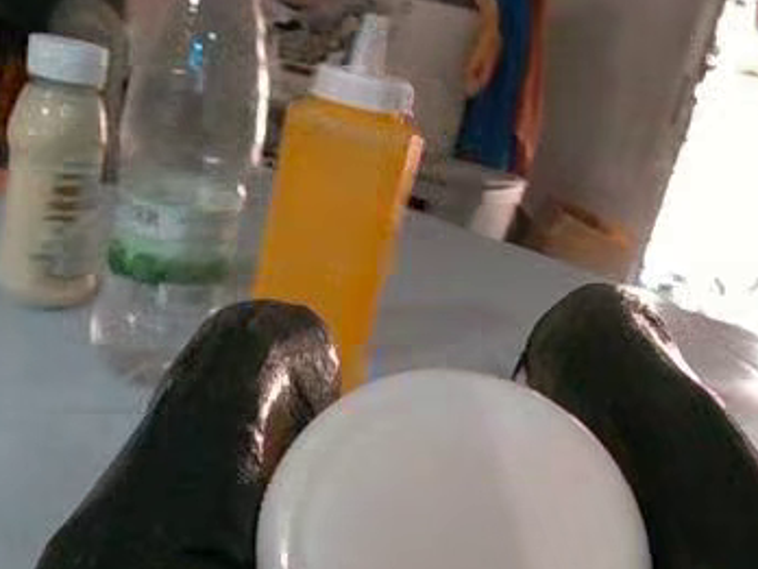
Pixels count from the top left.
<question>I need the width of the cream bottle at column 57, row 171. (in millimeters) Tell me briefly.</question>
<answer>Best guess: 45 millimetres.</answer>
<question>How long is the cream bottle at column 57, row 171 in actual size (millimeters)? Tell me briefly.</question>
<answer>Around 130 millimetres, longest side.</answer>
<question>What is the distance between the camera and the cream bottle at column 57, row 171 (millimeters)? Answer in a sentence.</question>
<answer>Its depth is about 425 millimetres.</answer>
<question>Could you check which is nearer to the camera, the orange squeeze bottle at column 332, row 199 or the white cap at column 451, row 567? Answer in a sentence.</question>
<answer>The white cap is closer to the camera.</answer>
